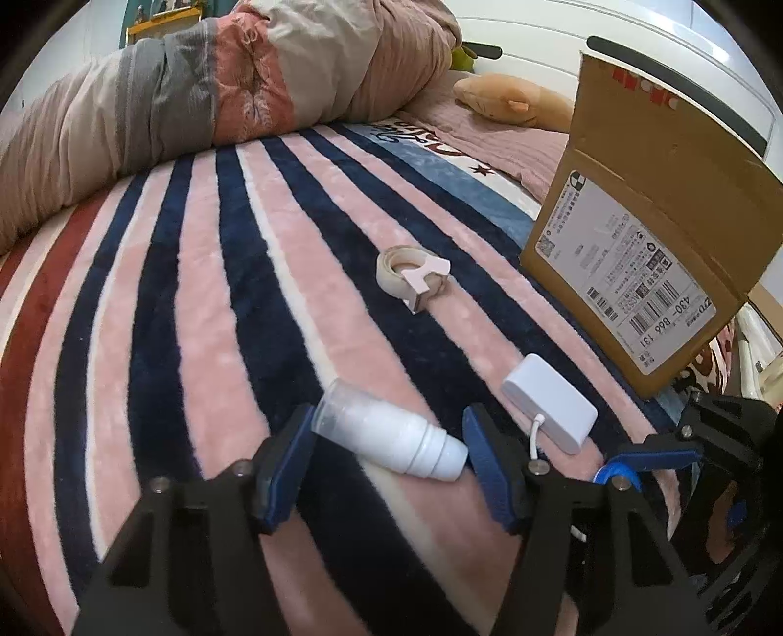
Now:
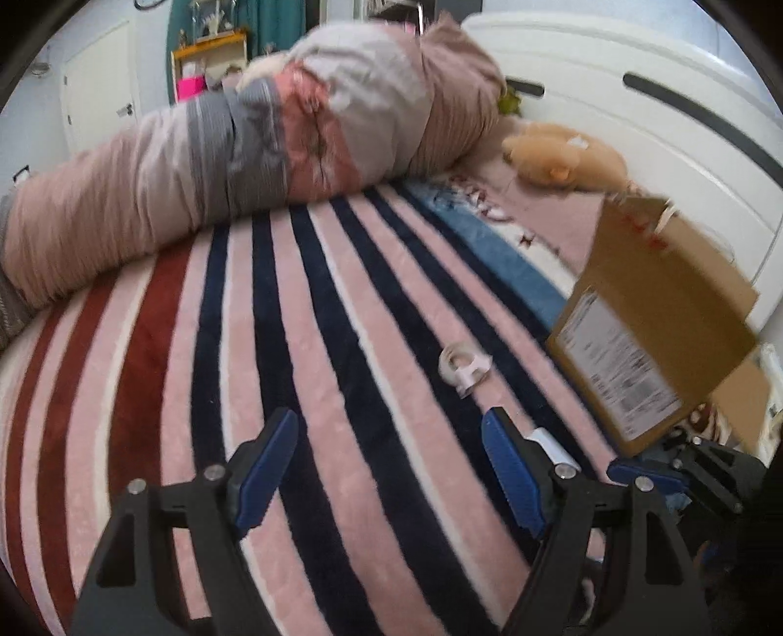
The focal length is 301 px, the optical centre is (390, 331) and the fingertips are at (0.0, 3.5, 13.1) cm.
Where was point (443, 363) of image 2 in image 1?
[383, 268]
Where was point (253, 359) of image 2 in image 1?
[136, 284]
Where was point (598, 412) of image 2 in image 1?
[603, 339]
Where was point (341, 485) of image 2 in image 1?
[222, 447]
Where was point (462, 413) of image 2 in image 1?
[414, 335]
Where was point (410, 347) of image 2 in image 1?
[337, 254]
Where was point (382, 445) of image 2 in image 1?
[288, 384]
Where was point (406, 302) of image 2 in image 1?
[335, 212]
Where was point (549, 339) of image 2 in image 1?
[524, 254]
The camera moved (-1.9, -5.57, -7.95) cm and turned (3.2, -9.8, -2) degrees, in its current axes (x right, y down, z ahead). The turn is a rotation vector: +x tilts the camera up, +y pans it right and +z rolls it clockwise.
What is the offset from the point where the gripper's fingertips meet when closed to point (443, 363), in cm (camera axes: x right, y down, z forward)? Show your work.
Same point in image 1: (383, 268)
Lens distortion: small
Corrected for the turn = (383, 268) rotated by (-3.2, 9.8, 2) degrees = (437, 285)
Disparity in y = 285 - 363 = -78 px
Pixels from centre = 285 - 331 = -46 px
Depth = (focal length · move down - pixels from centre · move ahead) / disparity = (301 · (-5.57) - (-46) · (-7.95)) / (-78) = (-1676.57 - 365.7) / (-78) = -2042.27 / (-78) = 26.2 cm
Right of the camera = (x - centre x) · depth / focal length = (443 - 390) · 26.2 / 301 = 4.6 cm
Down from the camera = (y - centre y) · depth / focal length = (363 - 331) · 26.2 / 301 = 2.8 cm
From the fingertips = (right, down, depth) - fingertips = (4.6, 2.8, 26.2) - (0.0, 3.5, 13.1) = (4.6, -0.7, 13.1) cm
Between the fingers? no
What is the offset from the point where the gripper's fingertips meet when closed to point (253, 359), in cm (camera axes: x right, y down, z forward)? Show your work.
Same point in image 1: (136, 284)
Lens distortion: too large to triangulate
Estimated depth ≈ 26.1 cm
Right of the camera ≈ -12.9 cm
Down from the camera ≈ 2.7 cm
From the fingertips = (right, down, depth) - fingertips = (-12.9, 2.7, 26.1) - (0.0, 3.5, 13.1) = (-12.9, -0.8, 13.0) cm
Between the fingers? no
